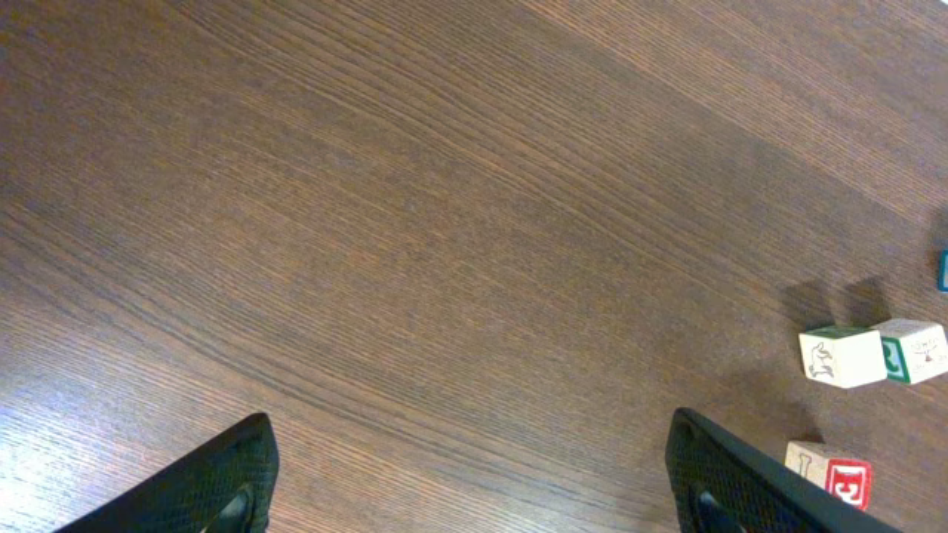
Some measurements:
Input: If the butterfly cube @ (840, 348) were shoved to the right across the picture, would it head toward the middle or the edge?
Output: The edge
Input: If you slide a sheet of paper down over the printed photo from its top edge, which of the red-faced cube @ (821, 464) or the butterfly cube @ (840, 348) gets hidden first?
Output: The butterfly cube
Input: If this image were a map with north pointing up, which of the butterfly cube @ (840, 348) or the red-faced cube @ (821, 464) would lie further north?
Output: The butterfly cube
